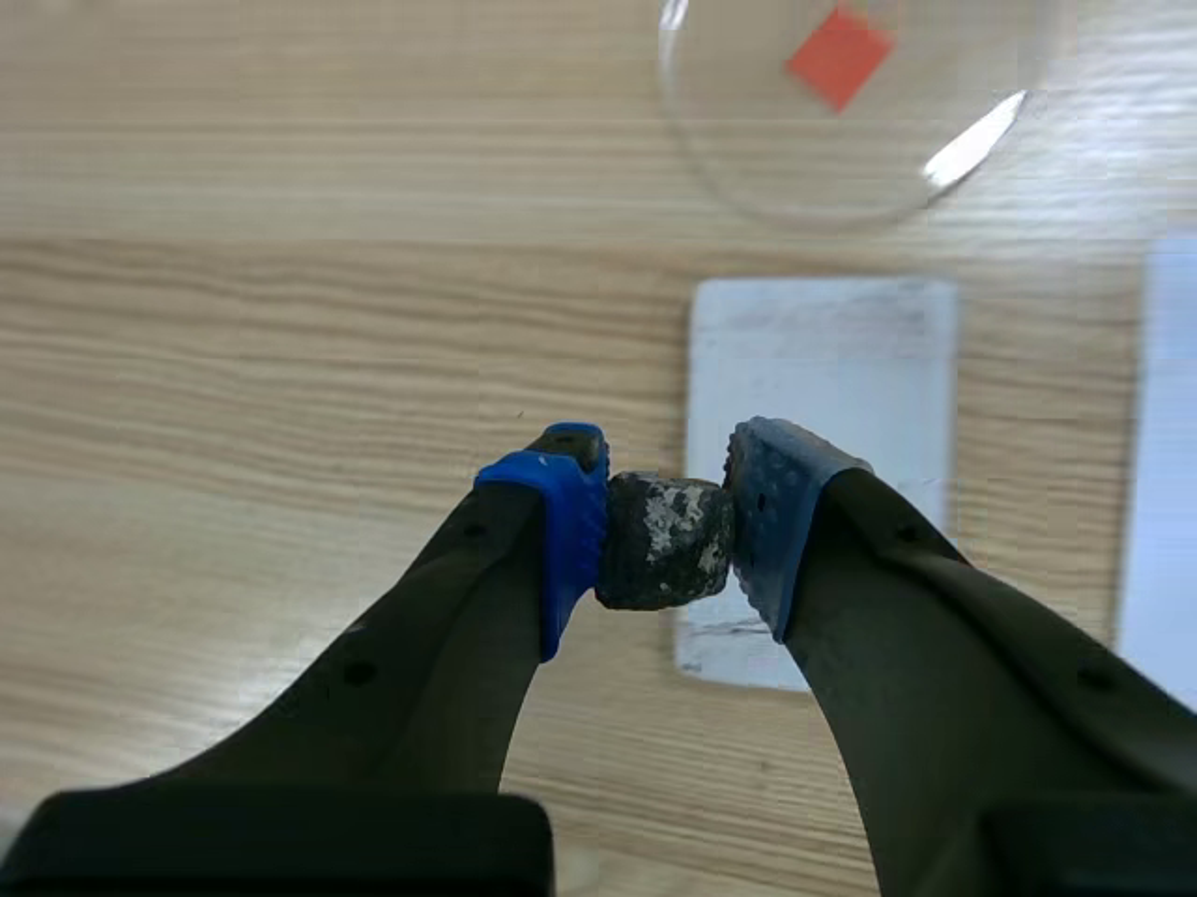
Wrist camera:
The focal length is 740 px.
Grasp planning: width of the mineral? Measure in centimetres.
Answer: Just about 2.1 cm.
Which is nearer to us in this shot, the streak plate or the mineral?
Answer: The mineral, I think.
